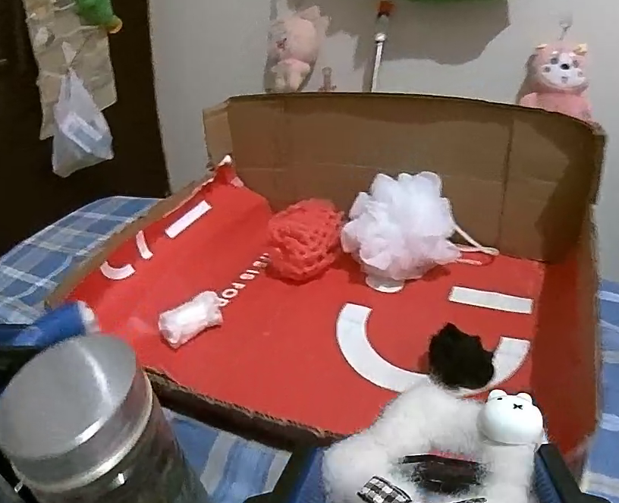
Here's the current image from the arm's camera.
Prompt: Tell me if the spot at (x=479, y=341) is nearer to the camera than 50 cm.
Response: yes

Prompt: Range to the spot at (x=585, y=447) (centimeters)?
Response: 14.7

Prompt: If you measured straight from the spot at (x=186, y=148) to the spot at (x=101, y=124) with a ruler, what would you get (centimeters)?
Response: 48.6

Prompt: need distance the spot at (x=479, y=341) to the spot at (x=585, y=447)
I need it in centimeters.
Response: 11.9

